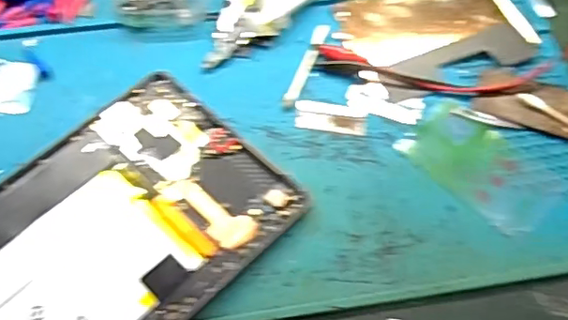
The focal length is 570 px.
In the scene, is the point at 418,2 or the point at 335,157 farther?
the point at 418,2

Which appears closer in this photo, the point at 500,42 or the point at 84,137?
the point at 84,137

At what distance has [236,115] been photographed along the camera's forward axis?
1.108 feet

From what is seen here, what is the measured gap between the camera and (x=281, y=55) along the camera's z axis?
36.9 centimetres

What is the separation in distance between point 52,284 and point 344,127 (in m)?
0.189

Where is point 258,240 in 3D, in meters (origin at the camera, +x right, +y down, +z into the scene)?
(-0.015, 0.043, 0.298)

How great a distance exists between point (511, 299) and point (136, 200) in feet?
0.669

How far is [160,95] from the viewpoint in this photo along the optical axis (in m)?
0.341

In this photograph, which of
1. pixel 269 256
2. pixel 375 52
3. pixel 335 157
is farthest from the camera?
pixel 375 52

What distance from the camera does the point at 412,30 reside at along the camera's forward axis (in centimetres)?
38.8

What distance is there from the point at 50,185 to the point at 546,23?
33.3 centimetres

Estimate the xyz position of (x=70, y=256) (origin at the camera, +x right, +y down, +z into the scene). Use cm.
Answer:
(-11.1, 5.0, 28.0)

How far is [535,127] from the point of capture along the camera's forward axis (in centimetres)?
36.0

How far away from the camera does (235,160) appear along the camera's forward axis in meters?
0.329

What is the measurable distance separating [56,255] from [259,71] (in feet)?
0.546

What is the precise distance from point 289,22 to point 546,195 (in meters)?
0.185

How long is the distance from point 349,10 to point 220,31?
8.8cm

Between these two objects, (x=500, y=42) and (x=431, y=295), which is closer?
(x=431, y=295)

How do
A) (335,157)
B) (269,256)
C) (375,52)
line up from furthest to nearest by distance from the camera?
1. (375,52)
2. (335,157)
3. (269,256)

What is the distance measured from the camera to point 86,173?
30.8cm

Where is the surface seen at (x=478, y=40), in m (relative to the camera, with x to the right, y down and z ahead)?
(0.124, -0.076, 0.387)

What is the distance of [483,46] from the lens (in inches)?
15.19

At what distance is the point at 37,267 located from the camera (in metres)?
0.276
